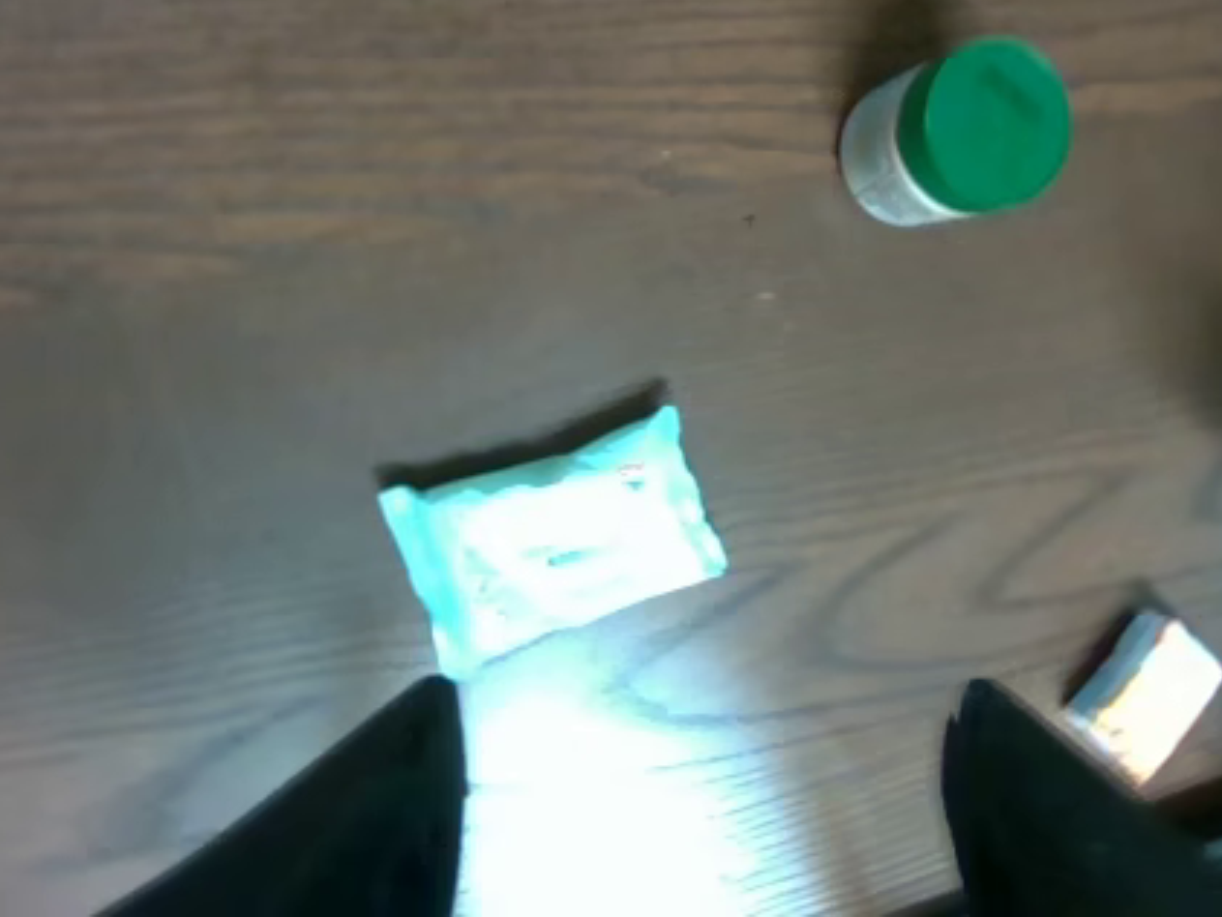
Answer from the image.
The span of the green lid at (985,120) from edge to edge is 7.1cm.
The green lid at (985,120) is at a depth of 36.7cm.
